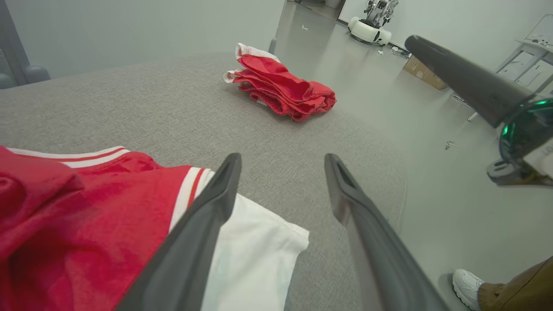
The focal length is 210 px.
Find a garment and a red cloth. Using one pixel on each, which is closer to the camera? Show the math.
Garment: at (95, 204), depth ≈ 13.8 cm
Red cloth: at (296, 97), depth ≈ 31.3 cm
Comparison: 13.8 < 31.3
Closer to the camera: garment
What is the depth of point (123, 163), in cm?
17.9
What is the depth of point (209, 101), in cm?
31.0
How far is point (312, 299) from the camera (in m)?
0.174
